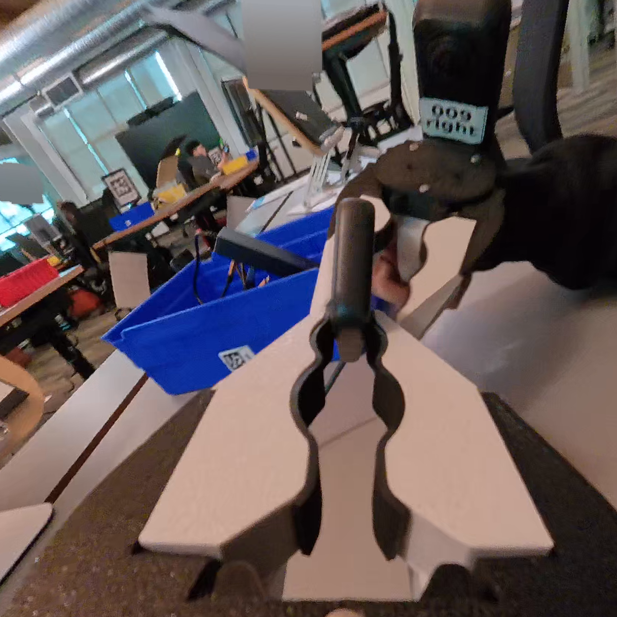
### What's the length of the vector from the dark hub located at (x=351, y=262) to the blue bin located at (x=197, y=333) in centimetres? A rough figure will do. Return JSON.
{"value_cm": 35}

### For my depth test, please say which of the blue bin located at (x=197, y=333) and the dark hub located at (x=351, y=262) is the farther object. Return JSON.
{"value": "blue bin"}

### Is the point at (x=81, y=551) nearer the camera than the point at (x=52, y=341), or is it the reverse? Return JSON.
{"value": "point at (x=81, y=551)"}

